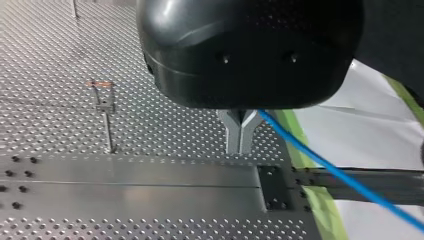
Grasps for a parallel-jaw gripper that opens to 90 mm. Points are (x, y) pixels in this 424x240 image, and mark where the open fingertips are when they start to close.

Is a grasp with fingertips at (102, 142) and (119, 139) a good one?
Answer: No

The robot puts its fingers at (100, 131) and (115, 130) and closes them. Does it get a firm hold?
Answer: Yes

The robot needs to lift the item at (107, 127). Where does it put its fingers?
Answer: [[98, 129], [115, 126]]

